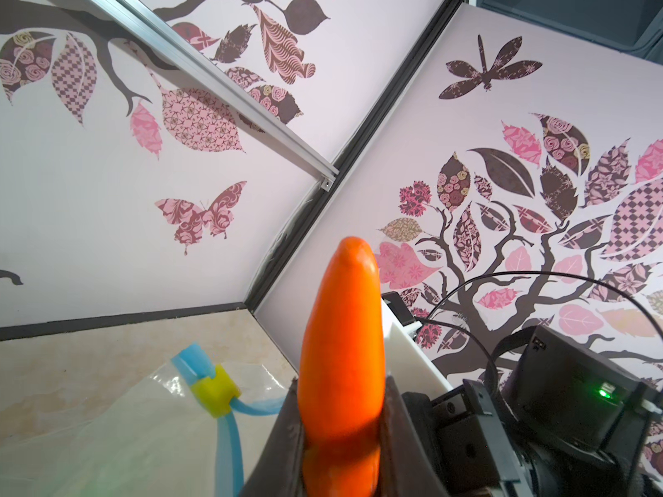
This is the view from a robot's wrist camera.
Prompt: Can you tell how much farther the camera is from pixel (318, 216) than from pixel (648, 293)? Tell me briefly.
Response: Roughly 296 millimetres farther from the camera.

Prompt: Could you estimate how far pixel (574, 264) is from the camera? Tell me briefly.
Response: Depth: 529 millimetres.

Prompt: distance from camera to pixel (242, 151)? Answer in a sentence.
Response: Pixel (242, 151) sits about 535 millimetres away.

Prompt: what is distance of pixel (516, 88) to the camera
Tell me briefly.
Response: Around 597 millimetres.

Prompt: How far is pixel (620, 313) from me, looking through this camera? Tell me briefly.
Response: Looks like 496 millimetres.

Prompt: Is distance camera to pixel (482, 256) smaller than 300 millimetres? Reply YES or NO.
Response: NO

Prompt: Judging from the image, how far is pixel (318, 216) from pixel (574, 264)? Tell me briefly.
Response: Estimated: 576 millimetres.

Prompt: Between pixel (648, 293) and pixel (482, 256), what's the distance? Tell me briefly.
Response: roughly 266 millimetres

